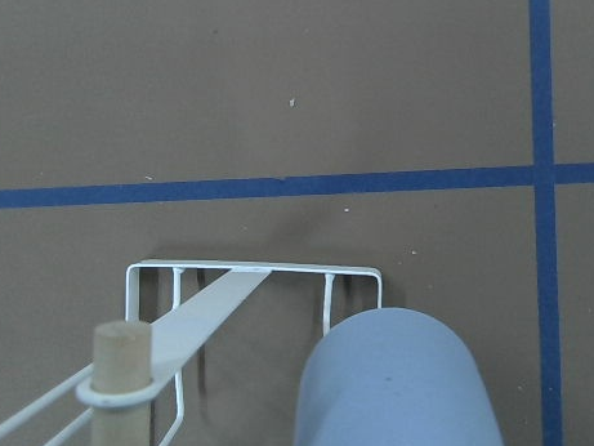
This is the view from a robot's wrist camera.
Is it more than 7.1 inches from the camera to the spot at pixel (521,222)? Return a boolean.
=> True
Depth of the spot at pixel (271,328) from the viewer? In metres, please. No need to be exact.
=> 0.32 metres.
